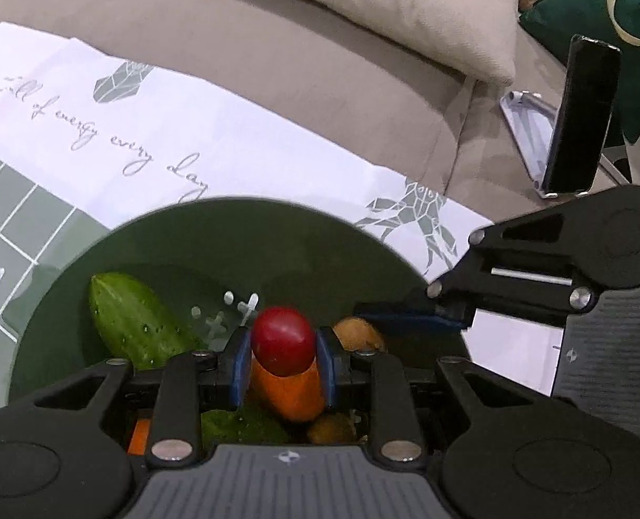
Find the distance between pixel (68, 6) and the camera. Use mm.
327 mm
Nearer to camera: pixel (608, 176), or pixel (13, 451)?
pixel (13, 451)
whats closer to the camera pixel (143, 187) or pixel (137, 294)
pixel (137, 294)
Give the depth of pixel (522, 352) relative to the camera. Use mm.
256 mm
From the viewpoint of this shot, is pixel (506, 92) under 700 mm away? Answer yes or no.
yes
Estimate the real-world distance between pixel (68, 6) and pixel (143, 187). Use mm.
325 mm
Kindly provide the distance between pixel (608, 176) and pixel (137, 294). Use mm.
505 mm
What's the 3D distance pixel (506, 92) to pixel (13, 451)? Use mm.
479 mm
